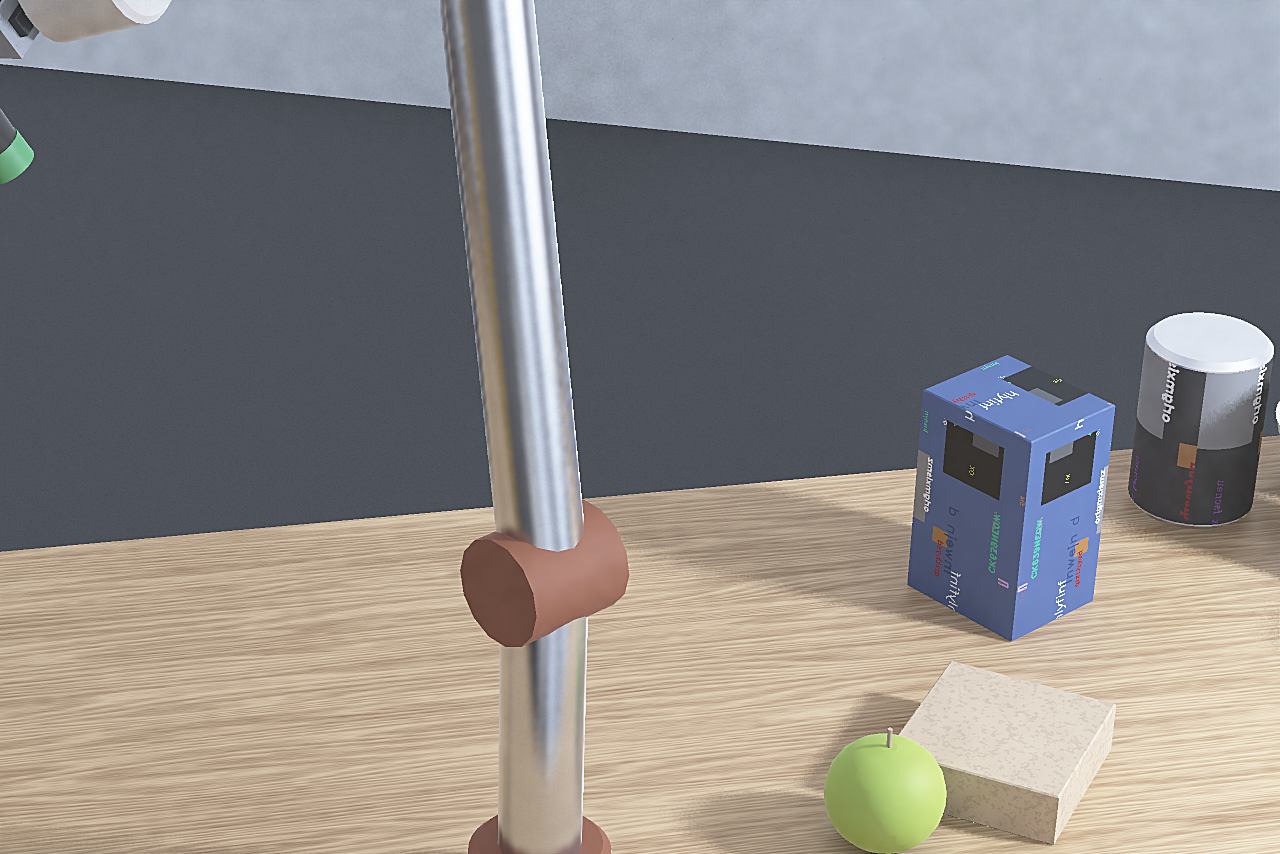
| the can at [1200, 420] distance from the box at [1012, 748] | 0.3 meters |
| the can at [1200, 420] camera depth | 1.8 meters |
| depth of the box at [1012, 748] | 1.6 meters |
